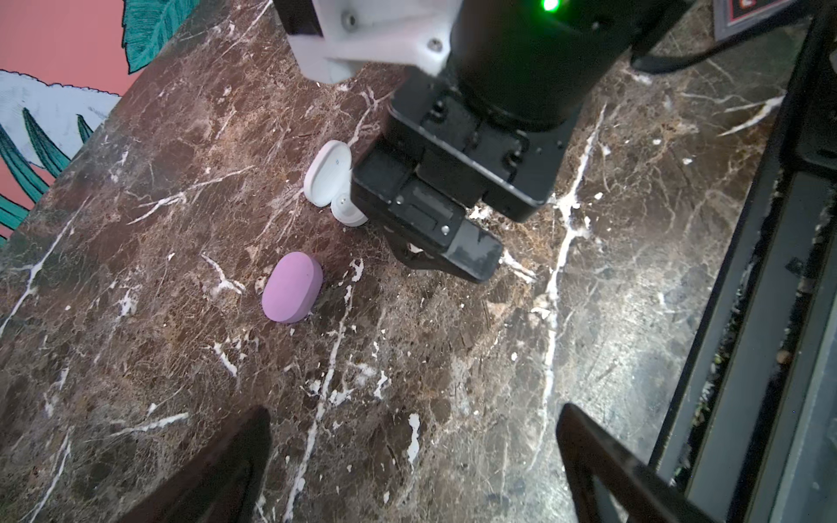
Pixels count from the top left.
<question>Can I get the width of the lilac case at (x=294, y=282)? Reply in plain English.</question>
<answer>A gripper closing on the lilac case at (x=294, y=282) needs an opening of about 4.5 centimeters.</answer>
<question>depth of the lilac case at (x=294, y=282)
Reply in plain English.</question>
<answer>The camera sees the lilac case at (x=294, y=282) at a depth of 25.5 centimeters.</answer>
